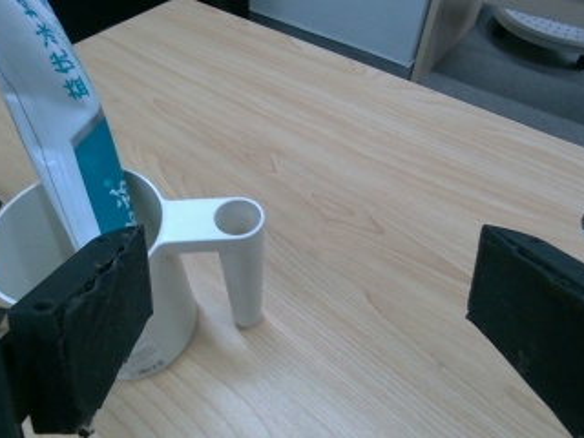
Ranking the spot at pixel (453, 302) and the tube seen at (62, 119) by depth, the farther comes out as the spot at pixel (453, 302).
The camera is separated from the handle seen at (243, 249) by 168 millimetres.
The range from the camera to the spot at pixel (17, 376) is 60 millimetres.
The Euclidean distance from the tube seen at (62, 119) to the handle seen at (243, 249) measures 91 millimetres.
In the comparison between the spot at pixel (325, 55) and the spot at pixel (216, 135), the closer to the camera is the spot at pixel (216, 135).
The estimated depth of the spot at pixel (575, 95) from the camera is 1393 millimetres.
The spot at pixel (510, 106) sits 1351 millimetres from the camera.
